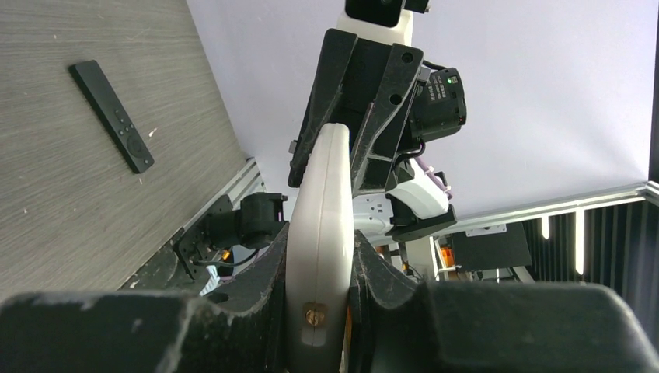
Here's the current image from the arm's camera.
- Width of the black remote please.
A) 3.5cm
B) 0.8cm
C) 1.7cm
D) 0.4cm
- A) 3.5cm
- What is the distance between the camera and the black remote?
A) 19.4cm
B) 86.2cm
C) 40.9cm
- C) 40.9cm
